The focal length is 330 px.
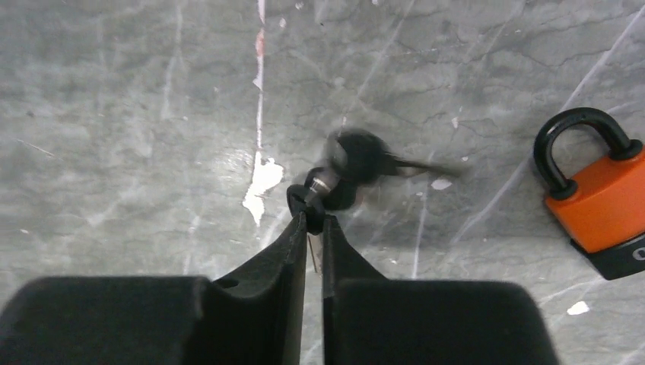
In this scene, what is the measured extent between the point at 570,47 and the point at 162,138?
0.571ft

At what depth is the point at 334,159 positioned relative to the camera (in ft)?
0.485

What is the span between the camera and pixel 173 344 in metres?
0.029

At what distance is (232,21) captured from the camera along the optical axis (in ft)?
0.426

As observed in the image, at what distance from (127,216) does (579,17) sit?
0.217 meters

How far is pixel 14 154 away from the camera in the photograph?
156mm

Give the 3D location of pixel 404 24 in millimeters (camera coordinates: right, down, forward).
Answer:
(29, -60, 127)

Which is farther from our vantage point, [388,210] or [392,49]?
[388,210]

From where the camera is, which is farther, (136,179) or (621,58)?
(136,179)

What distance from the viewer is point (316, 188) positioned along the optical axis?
148 millimetres

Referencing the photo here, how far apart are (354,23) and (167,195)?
116 mm

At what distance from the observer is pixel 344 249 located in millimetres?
100

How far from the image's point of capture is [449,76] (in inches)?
5.25

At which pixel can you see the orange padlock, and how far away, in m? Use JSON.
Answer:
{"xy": [601, 207], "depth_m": 0.130}

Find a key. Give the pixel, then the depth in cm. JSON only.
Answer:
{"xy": [312, 199], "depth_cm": 14.4}

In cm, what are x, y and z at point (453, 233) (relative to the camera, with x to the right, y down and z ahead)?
(6.1, 2.6, 16.0)

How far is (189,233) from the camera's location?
0.168 meters

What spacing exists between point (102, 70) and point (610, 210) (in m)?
0.217
